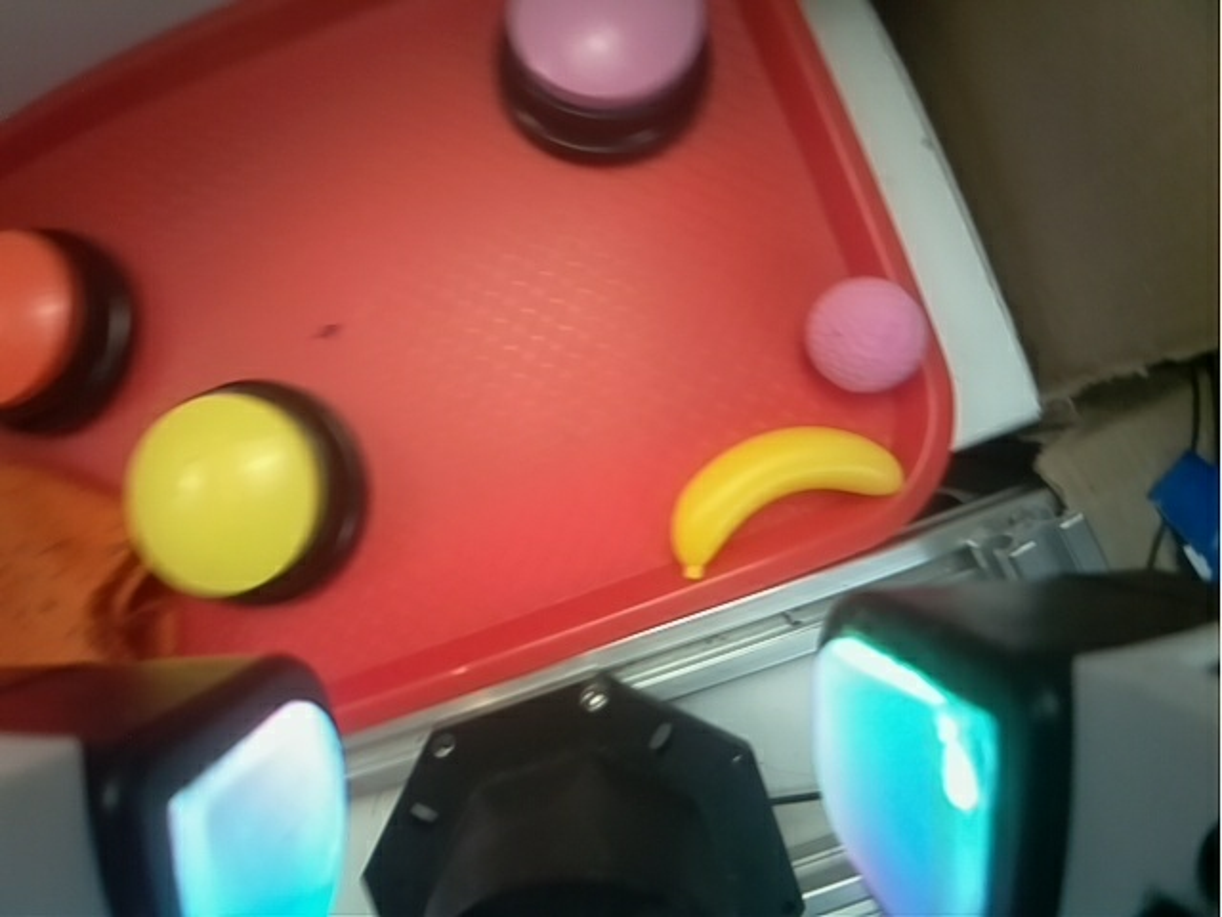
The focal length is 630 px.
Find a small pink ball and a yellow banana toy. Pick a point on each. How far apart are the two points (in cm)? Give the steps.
Small pink ball: at (863, 335), depth ~ 21.8 cm
Yellow banana toy: at (781, 490), depth ~ 22.8 cm
Difference in the image plane ~ 6.1 cm
Depth difference = 22.8 - 21.8 = 1.0 cm
Straight-line distance = sqrt(difference in the image plane**2 + depth difference**2) = sqrt(6.1**2 + 1.0**2) = 6.2 cm
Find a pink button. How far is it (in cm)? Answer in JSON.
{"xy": [606, 63], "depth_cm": 21.8}
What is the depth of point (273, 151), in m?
0.252
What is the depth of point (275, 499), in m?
0.218
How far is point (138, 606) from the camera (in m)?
0.238
